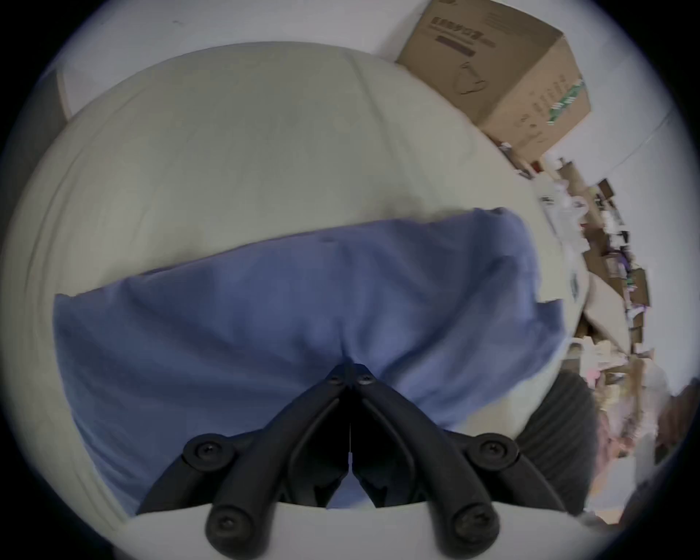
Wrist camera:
Prompt: am i right that pixel (369, 228) is further from camera than pixel (452, 168)
True or false?
Response: False

Prompt: Which one is closer to the lens, pixel (402, 154) or pixel (336, 261), in this image?
Response: Pixel (336, 261)

Prompt: What's the distance between pixel (336, 261) and pixel (205, 129)?
Response: Around 21.6 cm

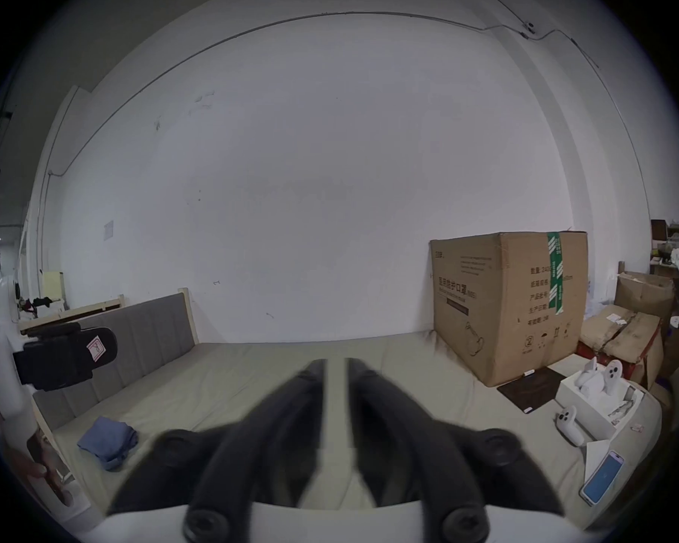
Prompt: am i right that pixel (395, 295) is further from camera than pixel (468, 387)
True or false?
Response: True

Prompt: Which one is closer to the lens, pixel (316, 250) or pixel (441, 258), in this image?
Response: Pixel (441, 258)

Prompt: What's the distance between pixel (395, 295) and pixel (436, 156)?
Response: Around 83.5 cm

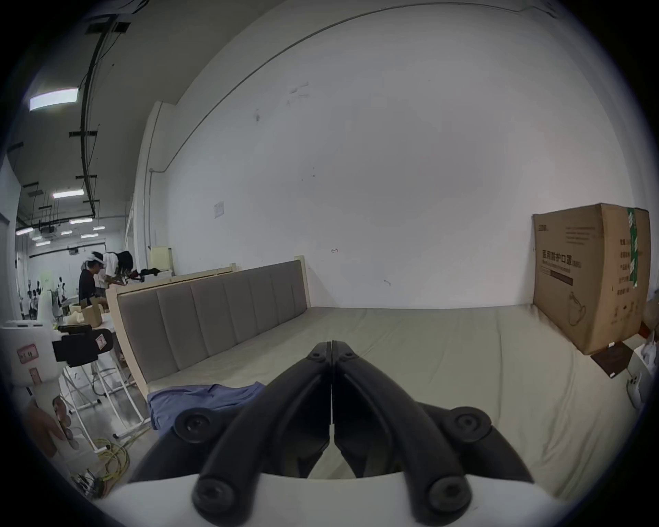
Prompt: am i right that pixel (261, 284) is further from camera than pixel (336, 300)
True or false?
Response: False

Prompt: Which one is closer to the lens, pixel (195, 328) or pixel (351, 137), in this image?
Response: Pixel (195, 328)

Prompt: What's the distance between pixel (261, 284) and pixel (381, 150)?
Response: Around 106.9 cm

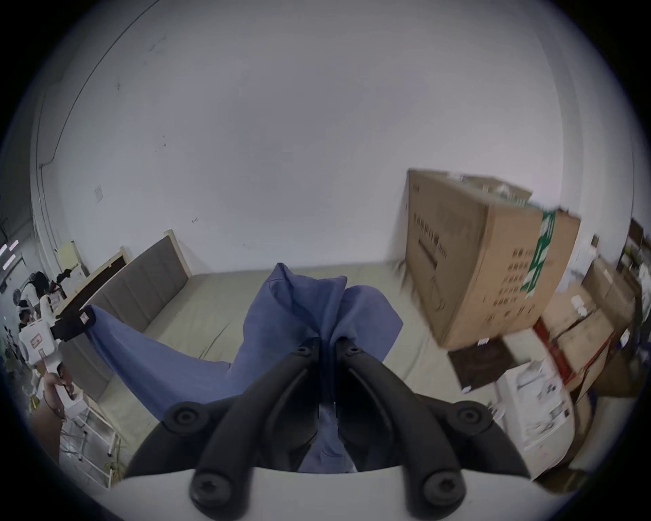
Prompt: am i right that pixel (383, 187) is further from camera than pixel (491, 307)
True or false?
Response: True

Prompt: Which one is closer to the lens, pixel (474, 254) or pixel (165, 303), in this image?
Response: Pixel (474, 254)

Prompt: What's the distance between pixel (284, 153) and pixel (491, 307)?
Response: Around 105.3 cm

